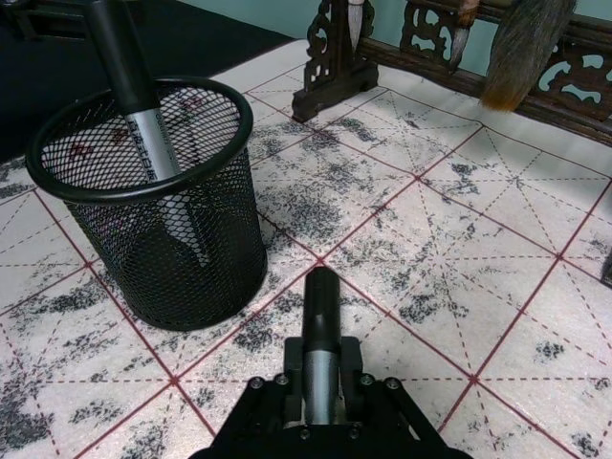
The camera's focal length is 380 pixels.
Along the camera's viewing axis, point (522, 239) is two hundred thirty millimetres out.
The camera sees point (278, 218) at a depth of two hundred forty-eight millimetres.
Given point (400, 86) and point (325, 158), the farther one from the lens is point (400, 86).
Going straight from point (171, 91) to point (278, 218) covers one hundred one millimetres.
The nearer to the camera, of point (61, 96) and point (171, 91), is point (171, 91).
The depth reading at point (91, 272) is two hundred twenty-three millimetres.
